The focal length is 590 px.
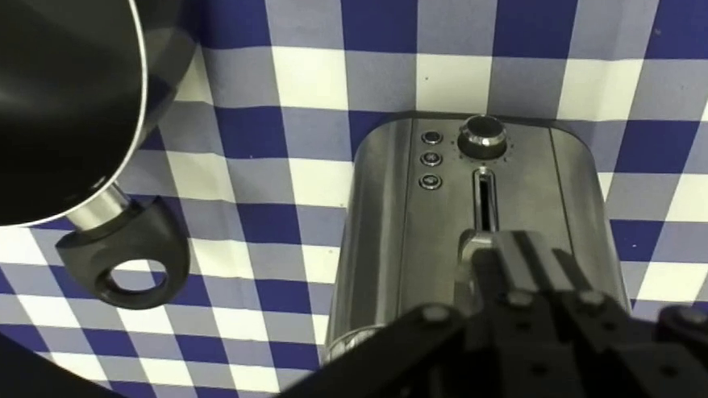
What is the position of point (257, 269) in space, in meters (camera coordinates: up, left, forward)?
(-0.056, 0.076, 0.478)

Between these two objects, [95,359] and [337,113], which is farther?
[95,359]

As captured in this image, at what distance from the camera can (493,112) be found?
0.36 meters

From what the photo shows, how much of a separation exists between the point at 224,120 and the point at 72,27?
9.9 centimetres

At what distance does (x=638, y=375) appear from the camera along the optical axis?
0.306 feet

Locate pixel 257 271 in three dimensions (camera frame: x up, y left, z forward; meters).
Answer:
(-0.058, 0.076, 0.480)

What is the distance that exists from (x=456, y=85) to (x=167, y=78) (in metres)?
0.16

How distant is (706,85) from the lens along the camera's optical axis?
0.32 metres

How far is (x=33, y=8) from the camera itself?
364 millimetres

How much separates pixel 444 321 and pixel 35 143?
1.162 feet

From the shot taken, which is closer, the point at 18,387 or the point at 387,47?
the point at 387,47

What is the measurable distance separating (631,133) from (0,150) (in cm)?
38.9

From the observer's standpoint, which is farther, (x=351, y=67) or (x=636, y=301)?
(x=636, y=301)

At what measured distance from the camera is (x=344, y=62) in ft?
1.16

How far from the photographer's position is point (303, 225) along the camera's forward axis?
1.445ft

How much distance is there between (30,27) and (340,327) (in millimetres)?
266

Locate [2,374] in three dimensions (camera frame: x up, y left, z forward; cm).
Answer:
(-23.3, 46.3, 82.7)

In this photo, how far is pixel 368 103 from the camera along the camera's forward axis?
1.206 feet

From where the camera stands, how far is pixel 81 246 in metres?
0.34

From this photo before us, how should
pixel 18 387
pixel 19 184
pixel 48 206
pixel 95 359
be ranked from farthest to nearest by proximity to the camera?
pixel 18 387, pixel 95 359, pixel 19 184, pixel 48 206

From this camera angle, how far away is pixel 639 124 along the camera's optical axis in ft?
1.13

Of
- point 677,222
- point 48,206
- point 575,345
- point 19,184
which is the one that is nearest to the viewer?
point 575,345

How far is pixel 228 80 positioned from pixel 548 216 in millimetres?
211
